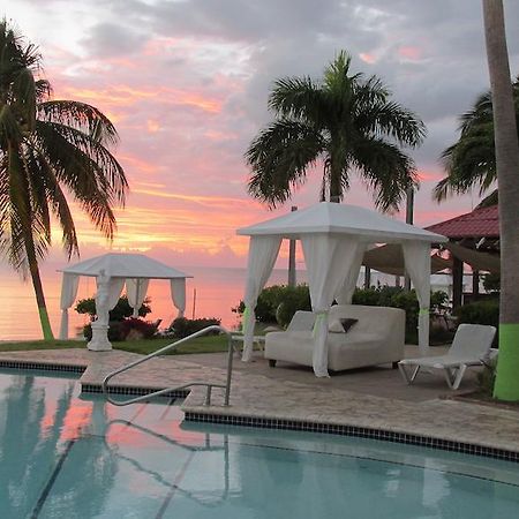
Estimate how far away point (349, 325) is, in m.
11.102
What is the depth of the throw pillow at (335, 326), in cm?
1099.2
